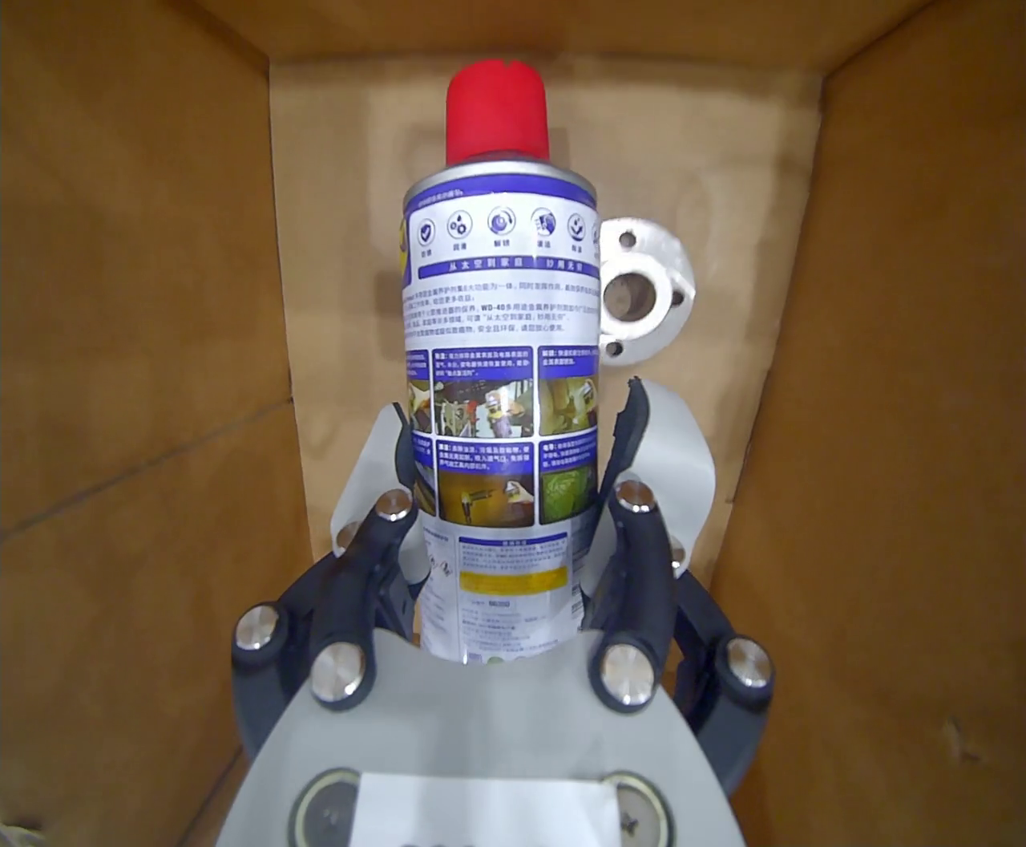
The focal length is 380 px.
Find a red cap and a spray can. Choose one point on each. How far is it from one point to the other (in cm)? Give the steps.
Red cap: at (498, 111), depth ~ 9.7 cm
Spray can: at (502, 336), depth ~ 9.0 cm
Difference in the image plane ~ 6.1 cm
Depth difference = 9.7 - 9.0 = 0.7 cm
Distance = sqrt(difference in the image plane**2 + depth difference**2) = sqrt(6.1**2 + 0.7**2) = 6.1 cm
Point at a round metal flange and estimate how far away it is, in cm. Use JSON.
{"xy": [646, 293], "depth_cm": 14.1}
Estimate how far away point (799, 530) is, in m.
0.130
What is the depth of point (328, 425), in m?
0.191
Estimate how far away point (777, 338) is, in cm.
15.0
